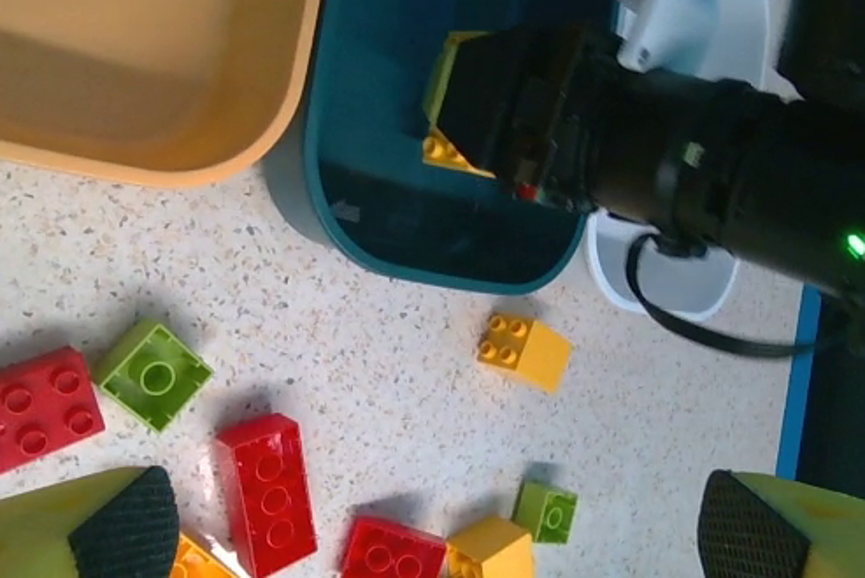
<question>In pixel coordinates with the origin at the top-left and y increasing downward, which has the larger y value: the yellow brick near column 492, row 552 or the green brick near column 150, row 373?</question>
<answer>the yellow brick</answer>
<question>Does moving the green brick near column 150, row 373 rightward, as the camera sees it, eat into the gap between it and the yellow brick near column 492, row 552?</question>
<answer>yes</answer>
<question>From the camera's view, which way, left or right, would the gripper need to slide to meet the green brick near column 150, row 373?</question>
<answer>left</answer>
